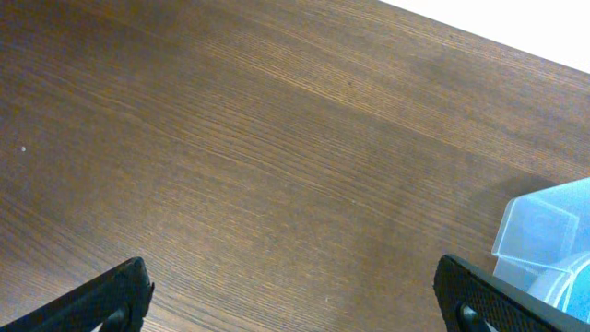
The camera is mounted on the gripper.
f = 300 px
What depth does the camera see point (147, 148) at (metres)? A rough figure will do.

0.32 metres

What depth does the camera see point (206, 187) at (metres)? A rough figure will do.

0.31 metres

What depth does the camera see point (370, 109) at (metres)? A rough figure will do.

0.33 metres

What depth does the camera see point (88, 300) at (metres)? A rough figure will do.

0.07 metres

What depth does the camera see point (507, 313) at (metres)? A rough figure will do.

0.07 metres

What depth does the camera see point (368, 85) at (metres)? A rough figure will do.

0.34 metres

